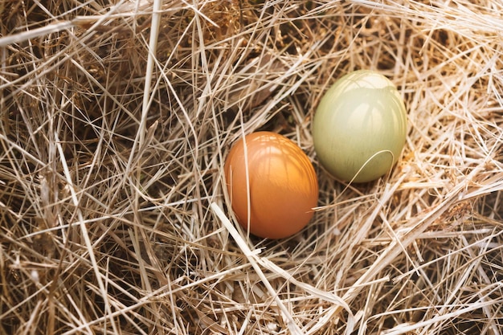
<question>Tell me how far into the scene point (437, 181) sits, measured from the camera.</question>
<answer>The depth of point (437, 181) is 36.2cm.</answer>
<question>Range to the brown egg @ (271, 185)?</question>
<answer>The estimated depth of the brown egg @ (271, 185) from the camera is 33.2cm.</answer>
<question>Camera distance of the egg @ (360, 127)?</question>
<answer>Measured from the camera, the egg @ (360, 127) is 33.8cm away.</answer>
